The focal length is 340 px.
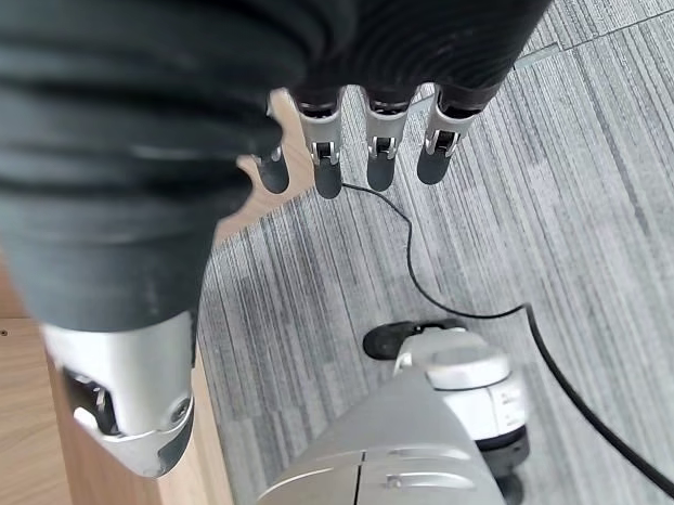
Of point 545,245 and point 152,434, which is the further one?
point 545,245

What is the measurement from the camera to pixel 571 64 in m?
0.62

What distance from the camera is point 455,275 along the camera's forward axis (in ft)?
2.04

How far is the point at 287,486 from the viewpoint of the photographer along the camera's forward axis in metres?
0.15

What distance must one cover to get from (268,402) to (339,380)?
16.1cm

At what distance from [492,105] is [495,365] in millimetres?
528

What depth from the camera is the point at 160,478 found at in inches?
25.14

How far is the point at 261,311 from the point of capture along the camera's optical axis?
2.330 ft

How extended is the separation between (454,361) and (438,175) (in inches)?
7.75

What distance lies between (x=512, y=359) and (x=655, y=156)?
39.6cm

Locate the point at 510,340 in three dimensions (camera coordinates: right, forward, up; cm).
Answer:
(29.0, 58.4, -14.8)

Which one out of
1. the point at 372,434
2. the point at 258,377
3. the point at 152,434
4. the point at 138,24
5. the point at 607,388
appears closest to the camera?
the point at 138,24

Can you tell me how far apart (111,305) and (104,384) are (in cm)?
2.3

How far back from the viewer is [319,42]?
5.8 cm

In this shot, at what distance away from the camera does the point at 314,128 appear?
0.426ft

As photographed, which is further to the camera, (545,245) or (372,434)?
(545,245)

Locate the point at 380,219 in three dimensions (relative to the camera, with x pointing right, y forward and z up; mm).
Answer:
(85, 670, 64)

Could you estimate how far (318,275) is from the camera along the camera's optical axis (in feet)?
2.26

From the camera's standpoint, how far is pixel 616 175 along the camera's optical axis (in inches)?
23.05

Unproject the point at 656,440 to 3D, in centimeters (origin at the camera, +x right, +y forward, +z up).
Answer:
(47.8, 51.8, -28.2)

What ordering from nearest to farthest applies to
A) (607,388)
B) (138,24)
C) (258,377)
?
(138,24)
(607,388)
(258,377)

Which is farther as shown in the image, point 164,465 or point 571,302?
point 571,302

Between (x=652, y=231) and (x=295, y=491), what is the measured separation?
2.219 feet
